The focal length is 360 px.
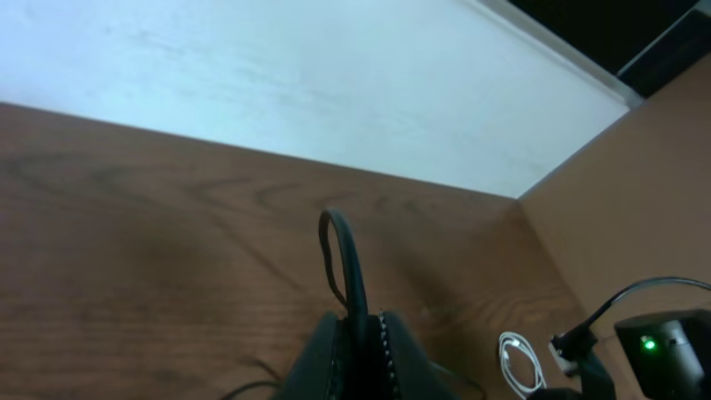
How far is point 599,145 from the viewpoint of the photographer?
897 mm

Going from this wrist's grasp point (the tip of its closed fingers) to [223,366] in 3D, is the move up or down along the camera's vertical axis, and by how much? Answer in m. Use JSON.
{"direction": "down", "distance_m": 0.147}

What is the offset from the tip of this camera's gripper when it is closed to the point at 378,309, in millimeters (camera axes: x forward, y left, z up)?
(458, -31, -133)

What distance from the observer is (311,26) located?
1.565 ft

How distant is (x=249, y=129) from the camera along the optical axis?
587mm

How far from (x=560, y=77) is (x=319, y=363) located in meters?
0.788

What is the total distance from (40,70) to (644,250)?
1.117 m

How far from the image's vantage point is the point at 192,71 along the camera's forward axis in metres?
0.483

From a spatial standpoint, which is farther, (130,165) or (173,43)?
(130,165)

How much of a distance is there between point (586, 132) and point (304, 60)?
2.402 ft

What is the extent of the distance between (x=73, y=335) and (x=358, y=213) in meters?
0.432

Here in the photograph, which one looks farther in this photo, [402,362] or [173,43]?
[173,43]

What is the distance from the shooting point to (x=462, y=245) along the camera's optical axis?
0.778m

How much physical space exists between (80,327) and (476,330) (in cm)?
57.1

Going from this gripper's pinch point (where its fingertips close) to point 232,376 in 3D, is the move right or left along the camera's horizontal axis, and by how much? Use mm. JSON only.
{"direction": "left", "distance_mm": 136}

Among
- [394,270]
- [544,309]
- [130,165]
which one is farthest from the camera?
[544,309]

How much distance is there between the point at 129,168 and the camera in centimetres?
47.5

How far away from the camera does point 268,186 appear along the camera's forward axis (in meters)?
0.588

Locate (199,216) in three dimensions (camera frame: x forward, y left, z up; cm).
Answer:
(48.9, 21.6, -2.1)

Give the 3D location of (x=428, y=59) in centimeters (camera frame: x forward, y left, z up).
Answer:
(57.1, -11.1, 22.4)

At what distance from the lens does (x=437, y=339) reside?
580mm

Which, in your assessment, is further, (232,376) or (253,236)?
(253,236)

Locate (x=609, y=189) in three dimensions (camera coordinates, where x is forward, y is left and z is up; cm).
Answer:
(86.6, -60.8, 2.8)

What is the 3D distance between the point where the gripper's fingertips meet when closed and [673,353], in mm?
304

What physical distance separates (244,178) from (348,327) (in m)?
0.518

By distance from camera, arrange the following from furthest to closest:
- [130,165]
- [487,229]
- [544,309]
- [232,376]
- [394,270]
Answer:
[487,229] > [544,309] > [394,270] > [130,165] > [232,376]

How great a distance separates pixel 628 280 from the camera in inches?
32.20
